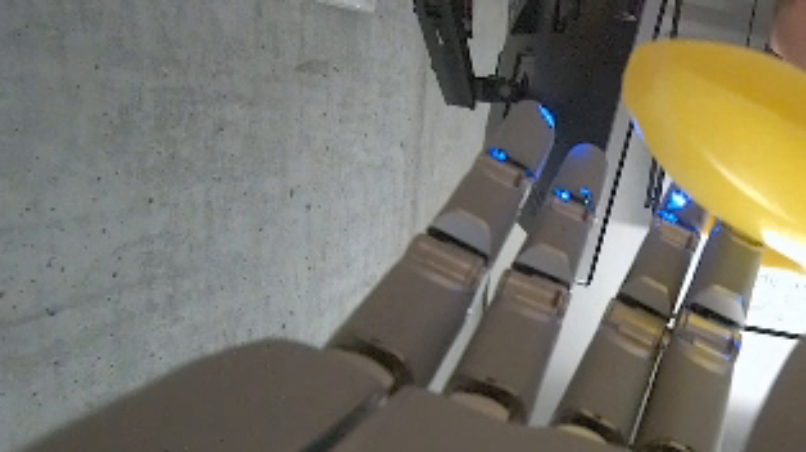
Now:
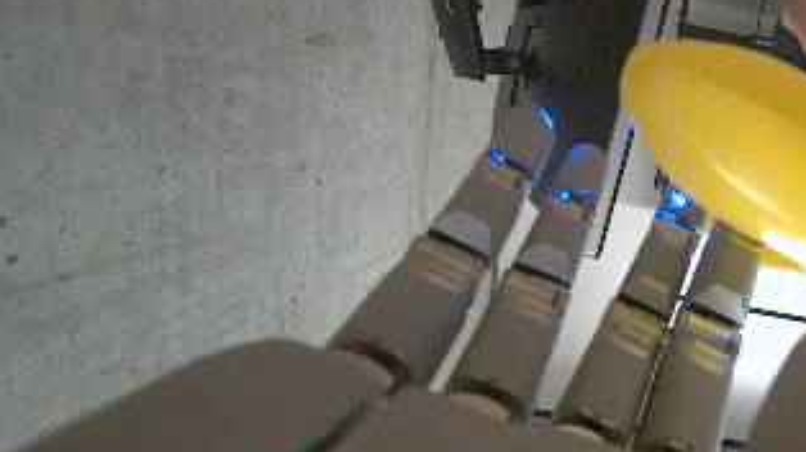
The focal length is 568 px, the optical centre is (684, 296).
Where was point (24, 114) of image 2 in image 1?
[12, 150]
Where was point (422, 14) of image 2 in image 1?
[412, 38]
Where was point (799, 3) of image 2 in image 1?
[786, 28]
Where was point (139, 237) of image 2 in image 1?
[127, 269]
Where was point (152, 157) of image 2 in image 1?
[141, 189]
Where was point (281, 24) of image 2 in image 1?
[272, 53]
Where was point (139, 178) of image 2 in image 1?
[128, 210]
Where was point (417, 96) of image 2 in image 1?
[407, 119]
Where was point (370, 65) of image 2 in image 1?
[361, 90]
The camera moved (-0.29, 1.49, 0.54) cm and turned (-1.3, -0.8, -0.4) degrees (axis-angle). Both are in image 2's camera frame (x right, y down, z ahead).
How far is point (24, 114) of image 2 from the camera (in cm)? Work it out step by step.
Same point in image 1: (12, 150)
Lens distortion: small, but non-square pixels can throw off triangulation
Depth by eye ≈ 52.4 cm
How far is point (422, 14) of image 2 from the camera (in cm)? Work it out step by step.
Same point in image 1: (412, 38)
Lens distortion: small, but non-square pixels can throw off triangulation
Depth by eye ≈ 129.1 cm
